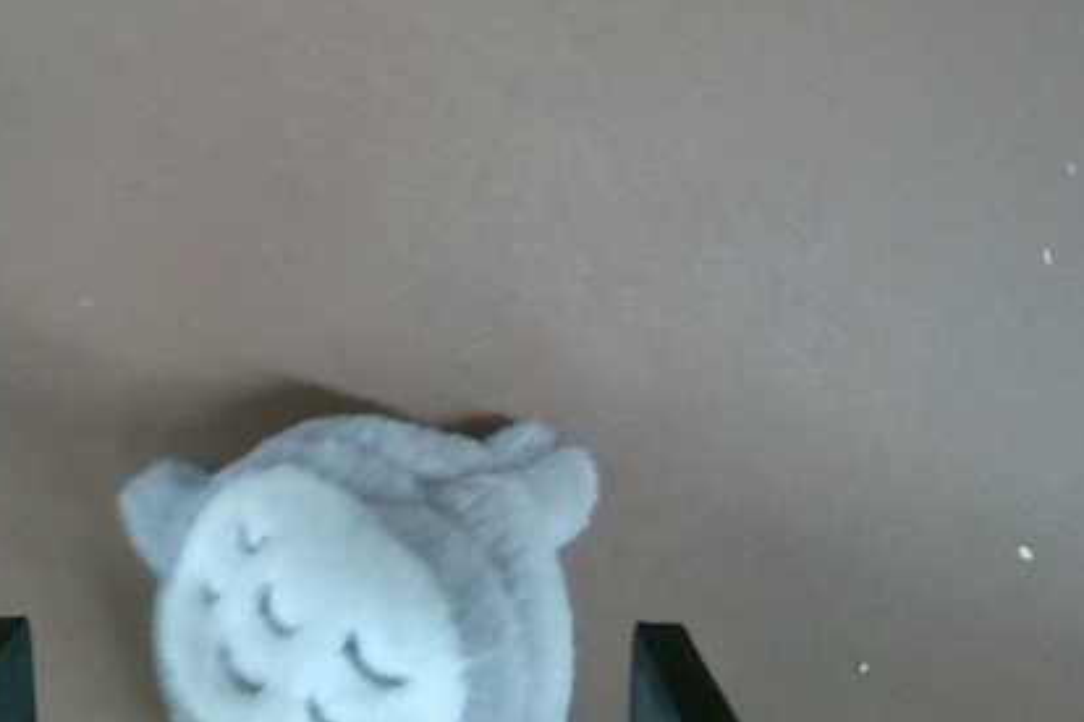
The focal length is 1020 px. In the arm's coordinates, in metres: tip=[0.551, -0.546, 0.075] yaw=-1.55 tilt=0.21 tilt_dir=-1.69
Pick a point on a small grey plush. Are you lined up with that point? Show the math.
Small grey plush: pixel (354, 650)
Where the gripper would land: (320, 641)
Gap right in the image ≈ 0.006 m
Gap up in the image ≈ -0.002 m
Image right, in the arm's axes = (cos(yaw), sin(yaw)) = (cos(-1.55), sin(-1.55)) = (0.021, -1.000)
Image up, in the arm's axes = (-sin(yaw), cos(yaw)) = (1.000, 0.021)
Move = gap right · image right + gap up · image up = 0.006 · (0.021, -1.000) + (-0.002) · (1.000, 0.021) = (-0.002, -0.006) m
Target = tip + move = (0.551, -0.546) + (-0.002, -0.006) = (0.549, -0.552) m
Length of the move = √((-0.002)² + (-0.006)²) = 0.006 m
Lined up (within 0.02 m)? 0.006 < 0.02, so yes
